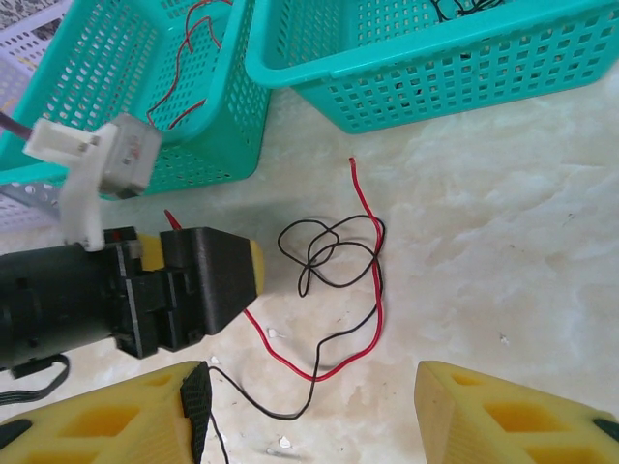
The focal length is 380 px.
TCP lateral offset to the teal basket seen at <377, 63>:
Right: 3.8 cm
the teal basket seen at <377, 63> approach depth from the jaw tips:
16.3 cm
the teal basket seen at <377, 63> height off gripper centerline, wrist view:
Up: 6.7 cm
